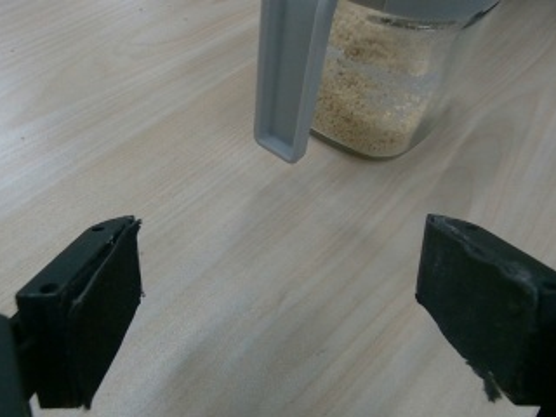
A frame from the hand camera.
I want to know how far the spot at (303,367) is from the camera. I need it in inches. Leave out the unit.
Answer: 4.9
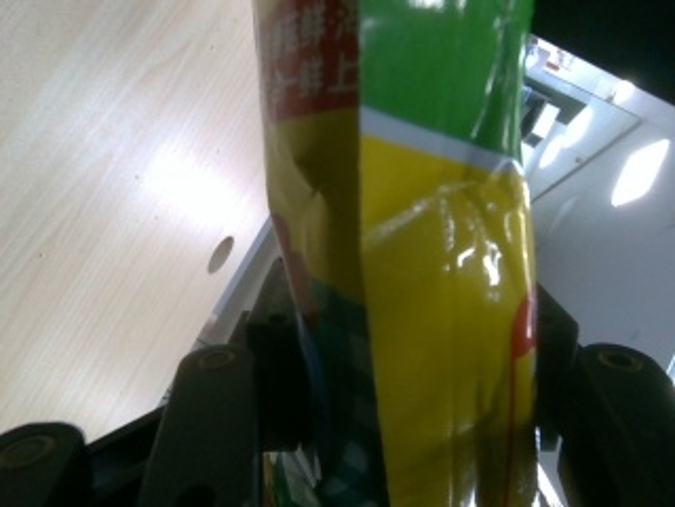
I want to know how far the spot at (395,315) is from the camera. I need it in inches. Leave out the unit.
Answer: 2.4
